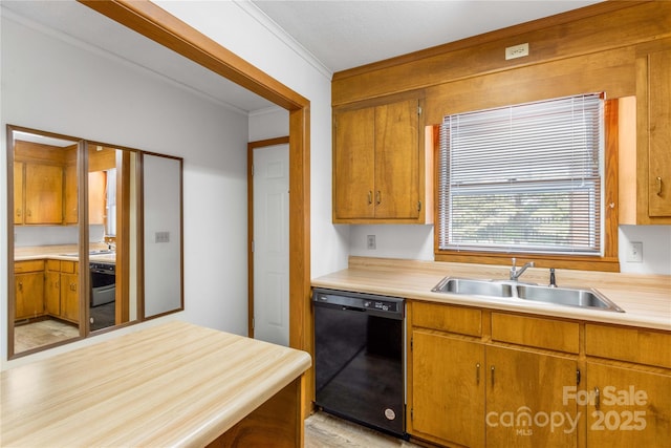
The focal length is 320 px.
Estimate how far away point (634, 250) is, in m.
1.980
